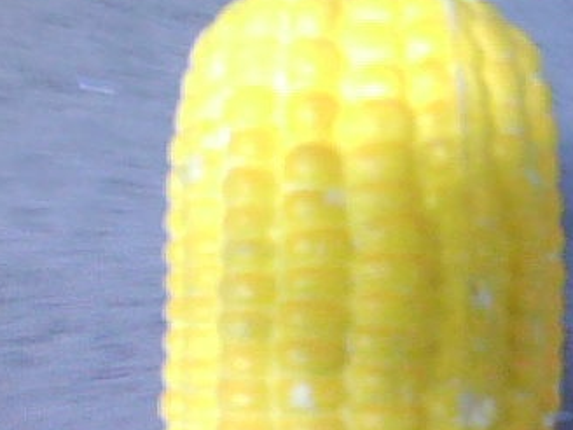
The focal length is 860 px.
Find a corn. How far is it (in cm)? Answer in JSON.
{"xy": [362, 371], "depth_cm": 8.7}
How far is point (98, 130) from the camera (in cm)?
23.1
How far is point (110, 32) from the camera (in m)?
0.236
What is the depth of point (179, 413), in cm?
9.5
